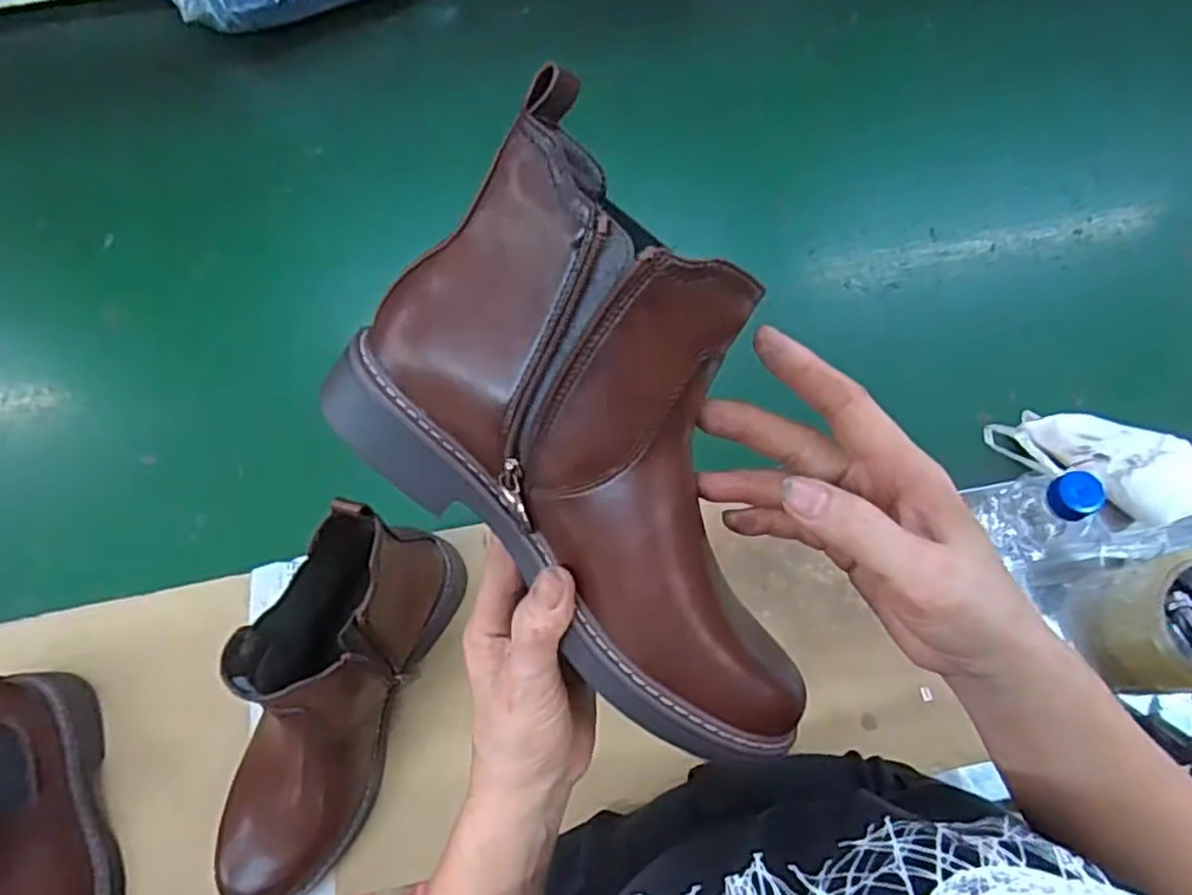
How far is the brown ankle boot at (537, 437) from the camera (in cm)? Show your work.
Edges: (383, 296), (804, 708)
Real size ≈ 26.6 cm
Size in the image = sqrt((804 - 383)^2 + (708 - 296)^2) = 589 px
Focal length ≈ 720 px
Depth = focal length * real size / size in the image = 720 * 26.6 / 589 = 32.5 cm
